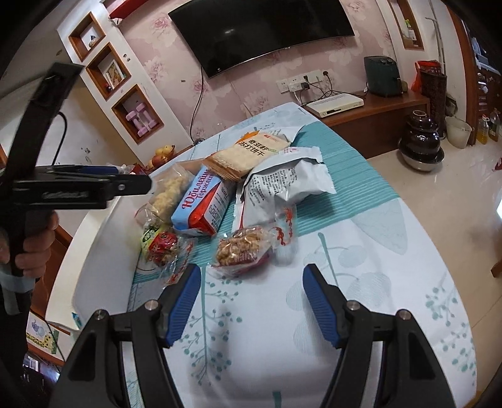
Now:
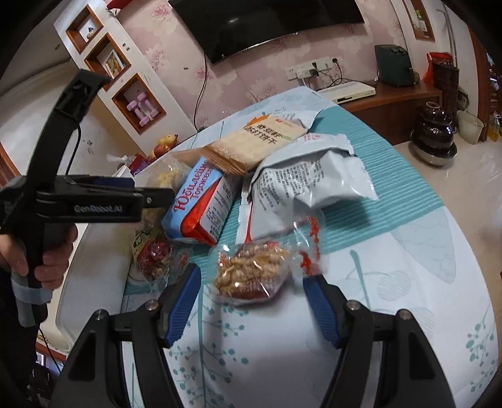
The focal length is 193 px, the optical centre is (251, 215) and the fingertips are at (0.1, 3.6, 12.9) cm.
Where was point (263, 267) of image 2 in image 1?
[251, 242]
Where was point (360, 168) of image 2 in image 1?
[325, 172]
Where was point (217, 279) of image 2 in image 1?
[218, 253]
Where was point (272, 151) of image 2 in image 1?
[260, 161]
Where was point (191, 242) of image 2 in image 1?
[195, 234]
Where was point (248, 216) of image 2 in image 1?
[241, 211]
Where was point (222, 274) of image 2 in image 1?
[222, 249]
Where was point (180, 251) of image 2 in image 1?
[186, 241]
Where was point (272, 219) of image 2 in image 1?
[259, 212]
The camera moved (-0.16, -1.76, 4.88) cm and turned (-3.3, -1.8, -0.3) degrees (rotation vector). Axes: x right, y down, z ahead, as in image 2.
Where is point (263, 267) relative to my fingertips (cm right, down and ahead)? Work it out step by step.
Same point in image 1: (251, 242)
Lens distortion: small
Without the rotation = (251, 242) rotated by (3.3, 1.8, 0.3) degrees = (257, 231)
Shift in y = 231 − 267 = -36 px
Pixels from centre = 231 − 215 = 16 px
Depth = (focal length × move down − pixels from centre × move ahead) / shift = (193 × (-1.76) − 16 × 4.88) / (-36) = (-339.68 − 78.08) / (-36) = -417.76 / (-36) = 11.6 cm
Right of the camera = (x − centre x) × depth / focal length = (263 − 251) × 11.6 / 193 = 0.7 cm
Down from the camera = (y − centre y) × depth / focal length = (267 − 215) × 11.6 / 193 = 3.1 cm
From the fingertips = (right, down, depth) − fingertips = (0.7, 3.1, 11.6) − (0.1, 3.6, 12.9) = (0.6, -0.5, -1.3) cm
If I closed now, would that point be between the fingertips? yes
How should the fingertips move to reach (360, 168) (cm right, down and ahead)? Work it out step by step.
Same point in image 1: (325, 172)
Lens distortion: too large to triangulate
Estimated depth ≈ 11.6 cm
Right of the camera ≈ 7.6 cm
Down from the camera ≈ -3.3 cm
From the fingertips = (right, down, depth) − fingertips = (7.6, -3.3, 11.6) − (0.1, 3.6, 12.9) = (7.5, -6.9, -1.3) cm
If I closed now, would that point be between the fingertips? no
